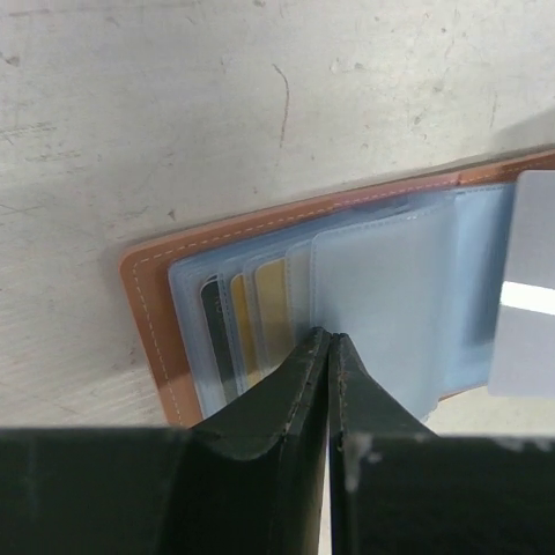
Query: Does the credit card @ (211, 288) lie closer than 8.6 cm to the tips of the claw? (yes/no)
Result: yes
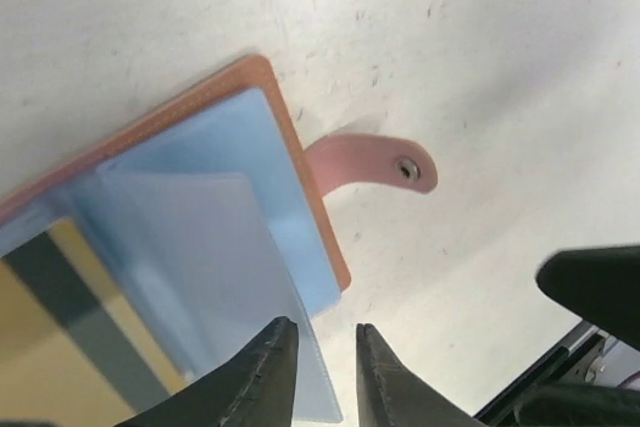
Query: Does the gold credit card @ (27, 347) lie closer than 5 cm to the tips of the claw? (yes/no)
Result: no
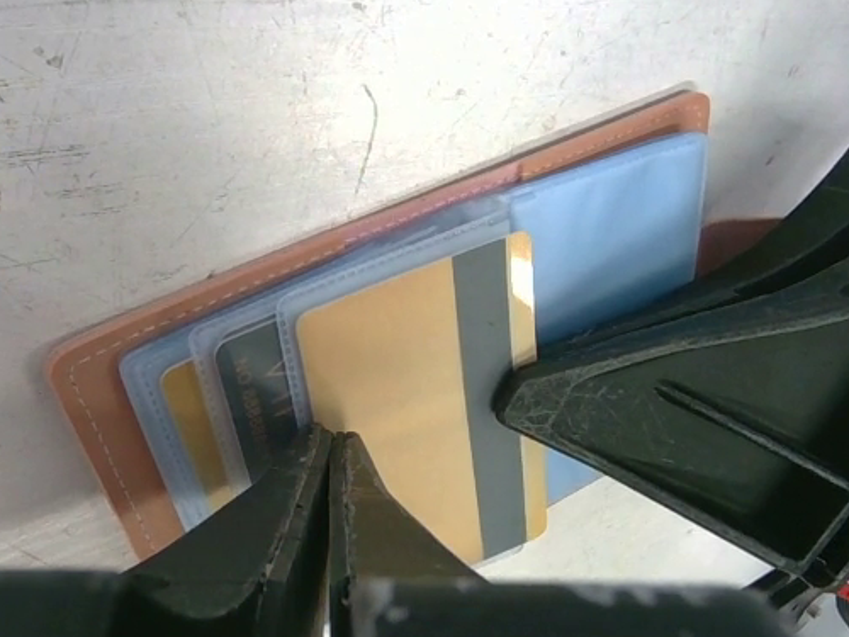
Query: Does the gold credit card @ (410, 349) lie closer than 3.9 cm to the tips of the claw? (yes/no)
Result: yes
